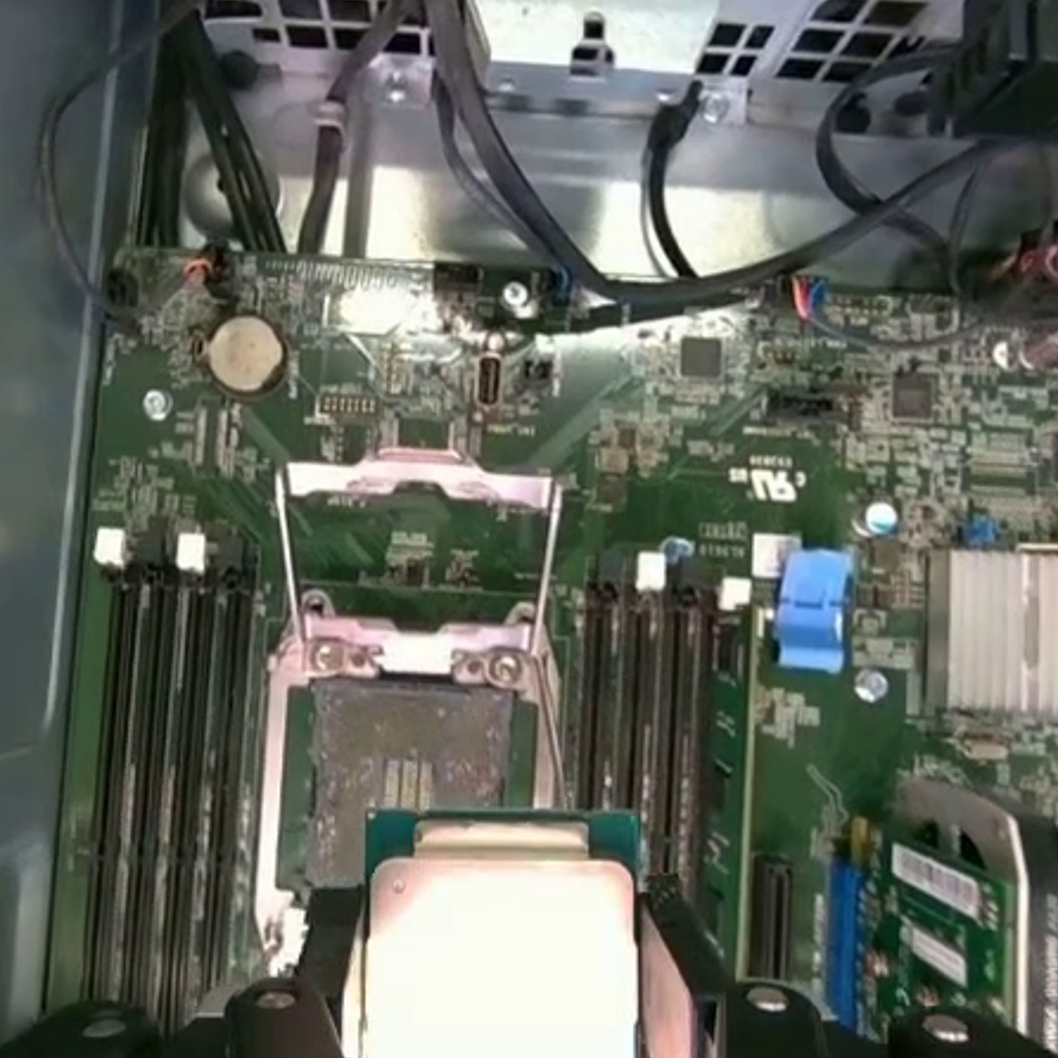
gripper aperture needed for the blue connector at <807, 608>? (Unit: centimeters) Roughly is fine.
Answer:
about 2 cm
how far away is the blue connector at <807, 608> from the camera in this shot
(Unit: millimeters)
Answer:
about 246 mm
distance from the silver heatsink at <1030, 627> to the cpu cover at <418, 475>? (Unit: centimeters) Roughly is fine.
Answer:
about 16 cm
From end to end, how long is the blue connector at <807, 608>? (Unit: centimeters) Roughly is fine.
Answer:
about 3 cm
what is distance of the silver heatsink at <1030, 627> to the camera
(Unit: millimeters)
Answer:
about 239 mm
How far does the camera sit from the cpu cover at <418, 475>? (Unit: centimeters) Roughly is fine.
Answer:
about 25 cm
